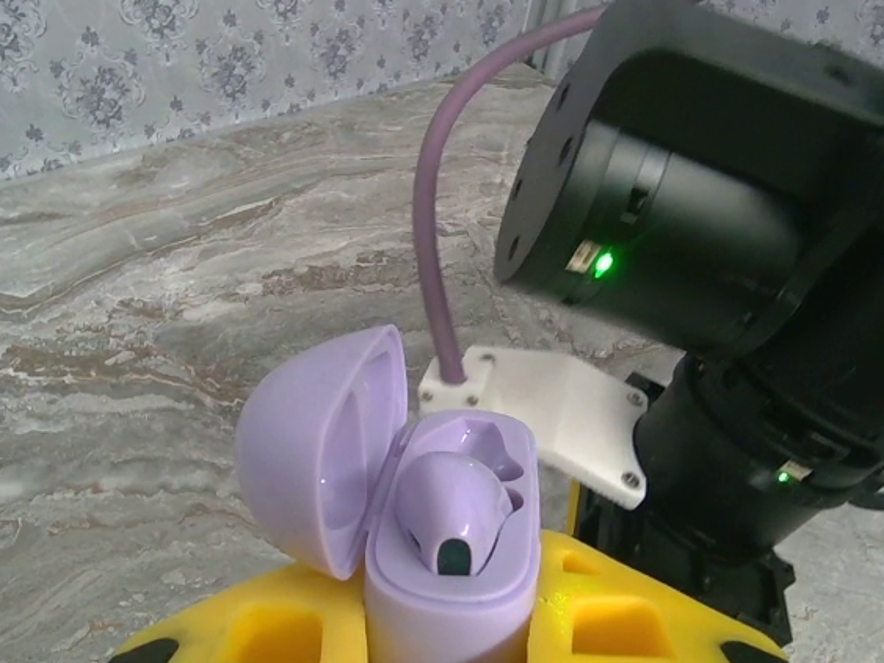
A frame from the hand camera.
1. Depth of the lilac charging case from the viewer?
7.0 cm
2. From this photo, how wide is the earbud?
1.3 cm
3. What distance separates the earbud from the camera?
6.7 cm
4. Give an estimate of the distance between the lilac charging case at (329, 442) and the earbud at (452, 502).
1.5 cm
